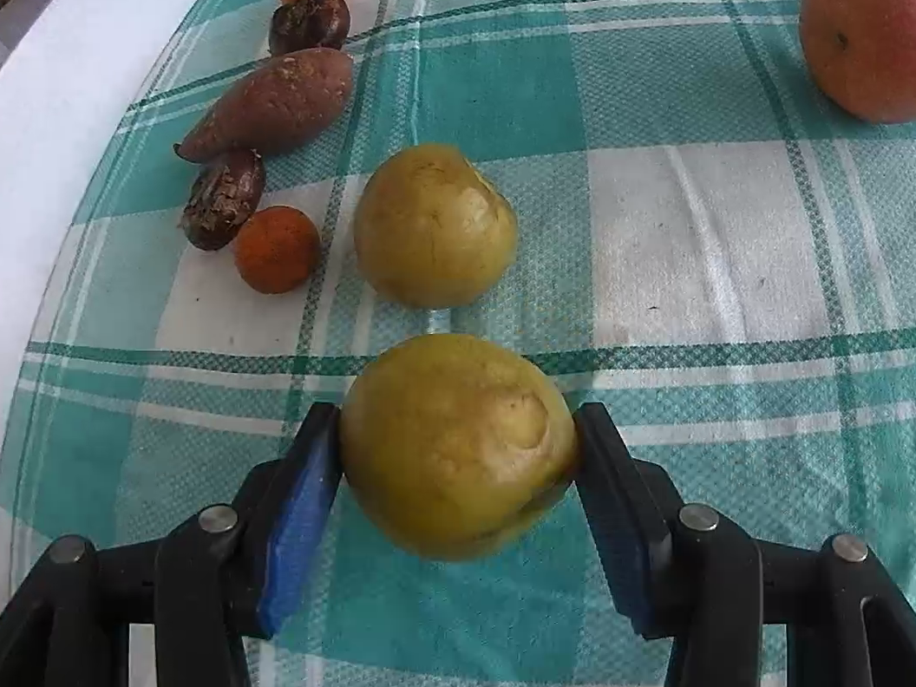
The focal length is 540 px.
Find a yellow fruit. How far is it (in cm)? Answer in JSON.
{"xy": [458, 439], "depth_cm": 9.5}
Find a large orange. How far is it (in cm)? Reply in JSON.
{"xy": [878, 23], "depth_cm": 12.1}
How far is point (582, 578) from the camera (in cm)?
12.5
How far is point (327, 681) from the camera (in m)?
0.13
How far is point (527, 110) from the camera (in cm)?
20.3
